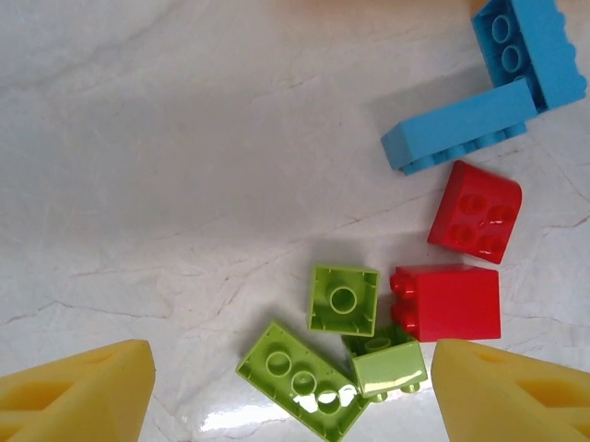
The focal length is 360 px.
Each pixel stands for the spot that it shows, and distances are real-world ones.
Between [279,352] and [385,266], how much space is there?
72 mm

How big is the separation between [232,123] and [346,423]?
0.545 ft

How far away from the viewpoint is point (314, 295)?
0.18 metres

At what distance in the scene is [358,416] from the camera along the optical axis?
0.591 ft

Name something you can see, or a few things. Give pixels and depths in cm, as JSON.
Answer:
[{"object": "lime green studded plastic bricks", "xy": [300, 380], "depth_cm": 18.5}]

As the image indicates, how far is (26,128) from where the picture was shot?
0.628 feet

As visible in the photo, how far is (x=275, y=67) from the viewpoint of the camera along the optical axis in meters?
0.20

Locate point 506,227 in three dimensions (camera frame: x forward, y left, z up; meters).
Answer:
(0.178, -0.107, -0.003)

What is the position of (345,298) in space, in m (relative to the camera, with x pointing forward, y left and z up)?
(0.176, -0.027, -0.037)

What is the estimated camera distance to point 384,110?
0.20 m

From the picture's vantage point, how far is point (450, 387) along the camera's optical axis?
0.08 m

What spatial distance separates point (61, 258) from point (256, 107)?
0.433 feet

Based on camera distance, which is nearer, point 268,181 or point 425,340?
point 425,340

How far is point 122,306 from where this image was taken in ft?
0.63

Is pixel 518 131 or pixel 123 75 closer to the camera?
pixel 518 131

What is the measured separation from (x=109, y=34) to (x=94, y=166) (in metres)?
0.07

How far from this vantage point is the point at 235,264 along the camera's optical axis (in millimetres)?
193
